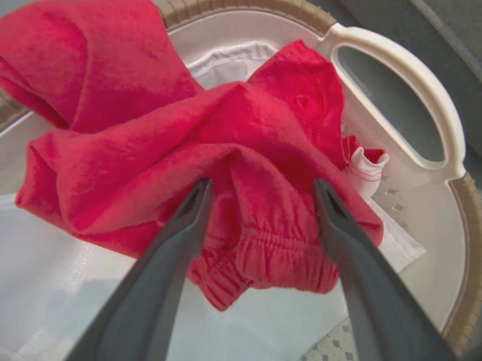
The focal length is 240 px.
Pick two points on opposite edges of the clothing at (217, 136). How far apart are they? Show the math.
Actual size ≈ 17.1 cm
Edges: (17, 195), (343, 100)
Size in the image = sqrt((343 - 17)^2 + (195 - 100)^2) = 340 px
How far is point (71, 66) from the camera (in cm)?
9.2
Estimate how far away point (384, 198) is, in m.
0.187
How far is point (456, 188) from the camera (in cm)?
14.6
